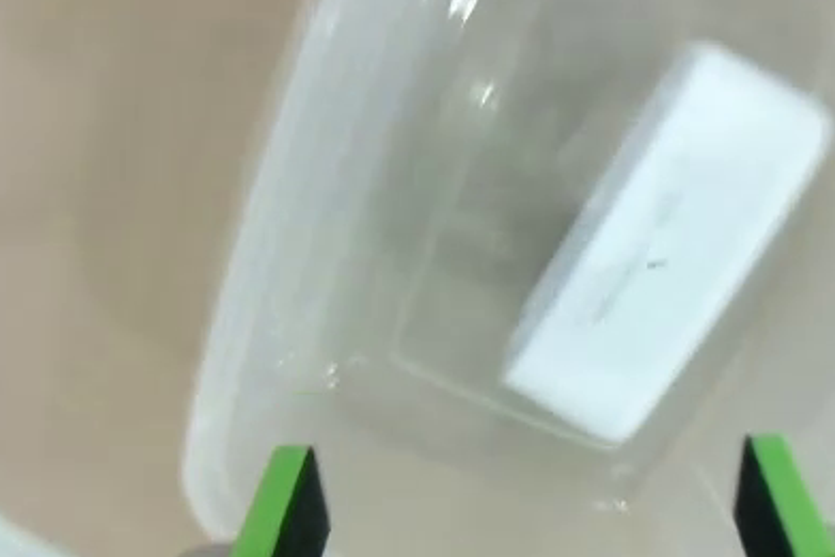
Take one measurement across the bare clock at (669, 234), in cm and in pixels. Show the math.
Actual size ≈ 13.3 cm
Edges: (557, 418), (769, 72)
Size in pixels = √((769 − 557)² + (418 − 72)²) = 406 px
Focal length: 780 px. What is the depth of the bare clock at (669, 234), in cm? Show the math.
Distance = focal length × actual size ÷ size in pixels = 780 × 13.3 ÷ 406 = 25.6 cm
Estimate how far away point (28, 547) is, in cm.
57.2
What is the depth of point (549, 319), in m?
0.249
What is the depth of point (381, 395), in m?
0.339
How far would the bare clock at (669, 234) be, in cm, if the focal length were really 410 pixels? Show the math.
Distance = focal length × actual size ÷ size in pixels = 410 × 13.3 ÷ 406 = 13.4 cm
